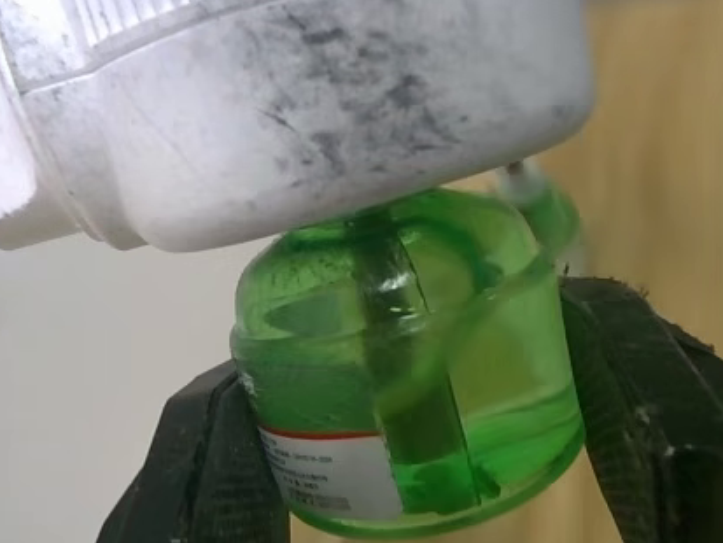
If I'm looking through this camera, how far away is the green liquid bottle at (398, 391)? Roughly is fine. 75 mm
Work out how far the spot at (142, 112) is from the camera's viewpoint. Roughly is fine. 62 mm
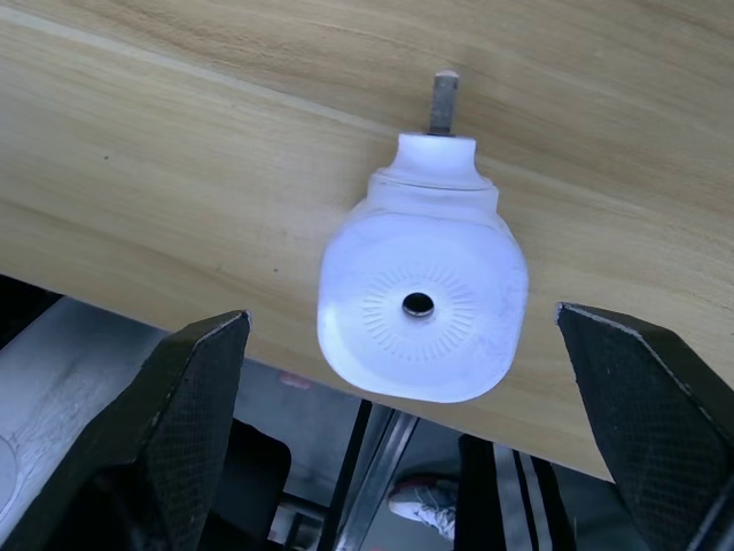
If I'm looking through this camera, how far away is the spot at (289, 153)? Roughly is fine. 154 mm
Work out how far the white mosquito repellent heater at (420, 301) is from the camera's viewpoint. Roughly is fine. 116 mm
